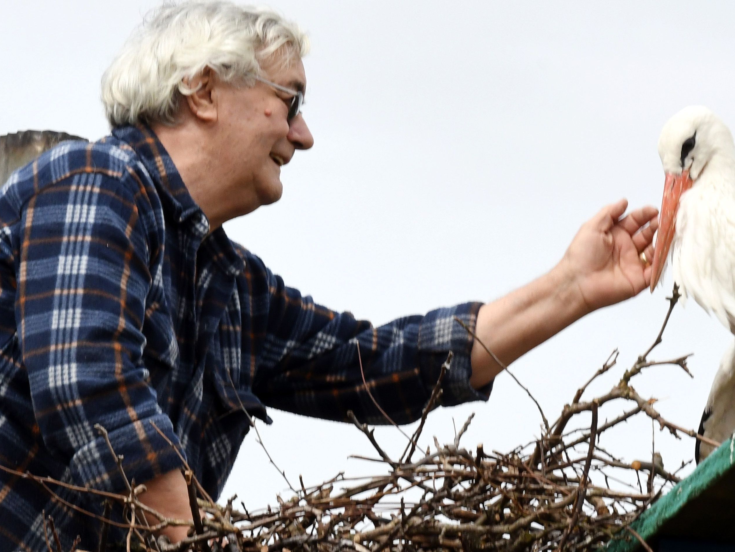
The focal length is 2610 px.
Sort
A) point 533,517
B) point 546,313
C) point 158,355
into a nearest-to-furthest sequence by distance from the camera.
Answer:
point 533,517 → point 158,355 → point 546,313

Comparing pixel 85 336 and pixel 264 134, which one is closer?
pixel 85 336

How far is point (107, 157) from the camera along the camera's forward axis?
14.9 ft

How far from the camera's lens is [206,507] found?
155 inches

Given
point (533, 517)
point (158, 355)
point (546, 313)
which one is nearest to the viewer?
point (533, 517)

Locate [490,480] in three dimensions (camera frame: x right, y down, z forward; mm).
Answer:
(191, 317, 4048)

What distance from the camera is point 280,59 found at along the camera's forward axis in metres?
5.52

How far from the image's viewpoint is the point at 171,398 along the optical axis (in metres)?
4.98

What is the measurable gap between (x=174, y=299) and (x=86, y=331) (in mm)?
851

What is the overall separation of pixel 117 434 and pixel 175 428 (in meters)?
0.89

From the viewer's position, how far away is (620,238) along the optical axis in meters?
5.97

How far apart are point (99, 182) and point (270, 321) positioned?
4.80 ft

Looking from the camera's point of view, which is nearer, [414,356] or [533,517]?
[533,517]

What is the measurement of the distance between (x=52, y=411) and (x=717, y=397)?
266 cm

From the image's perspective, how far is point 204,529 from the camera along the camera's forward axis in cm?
392

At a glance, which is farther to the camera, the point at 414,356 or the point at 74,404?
the point at 414,356

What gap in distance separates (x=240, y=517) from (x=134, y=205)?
671mm

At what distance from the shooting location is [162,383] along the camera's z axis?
4.79 m

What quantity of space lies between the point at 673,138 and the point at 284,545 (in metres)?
2.76

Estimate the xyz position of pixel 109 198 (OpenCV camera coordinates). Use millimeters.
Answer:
(-434, -131, 4391)

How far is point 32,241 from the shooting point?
4308mm

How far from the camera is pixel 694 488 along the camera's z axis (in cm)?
337

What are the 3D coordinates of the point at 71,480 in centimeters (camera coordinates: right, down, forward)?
(-49, 34, 434)
